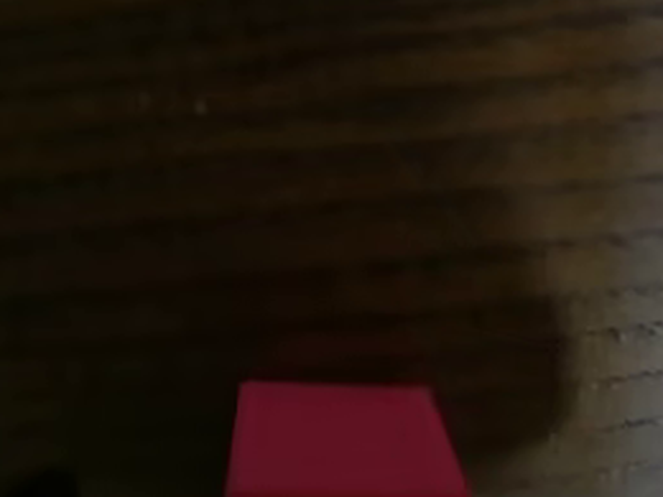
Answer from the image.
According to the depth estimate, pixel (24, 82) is 10.1 centimeters from the camera.
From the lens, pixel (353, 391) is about 11.1 centimeters away.
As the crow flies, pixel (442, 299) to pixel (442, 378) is 1.1 centimeters.
